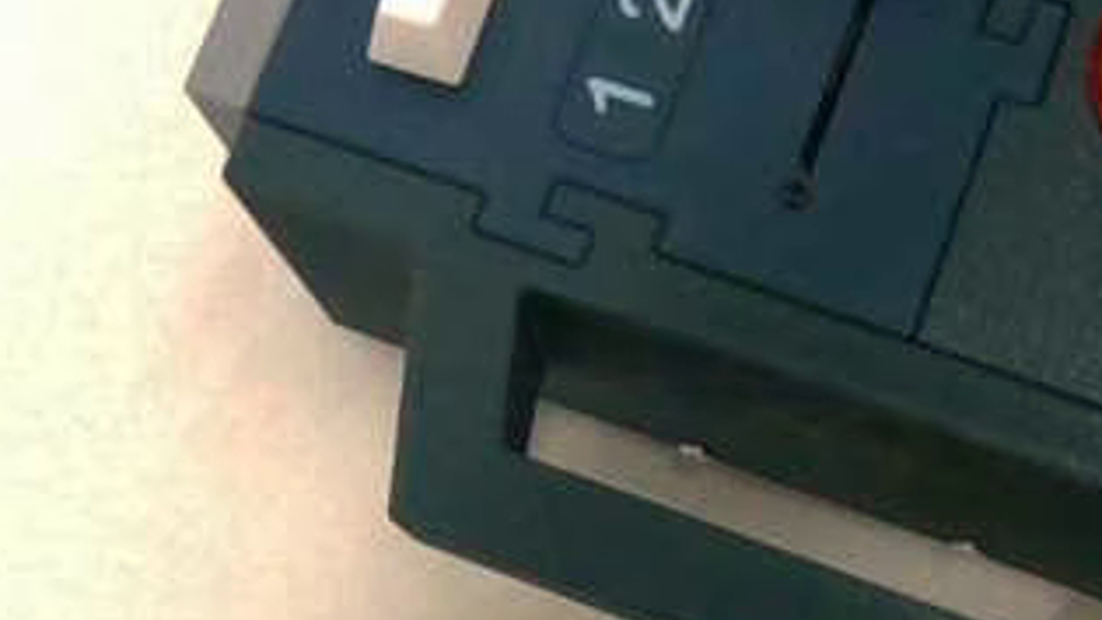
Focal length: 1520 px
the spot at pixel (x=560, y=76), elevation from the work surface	8.8 cm
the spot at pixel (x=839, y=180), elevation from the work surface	8.8 cm
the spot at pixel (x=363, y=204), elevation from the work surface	8.7 cm
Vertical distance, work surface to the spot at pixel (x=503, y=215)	8.7 cm
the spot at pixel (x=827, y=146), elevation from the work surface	8.8 cm
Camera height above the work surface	28.9 cm
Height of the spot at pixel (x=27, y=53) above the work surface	0.0 cm
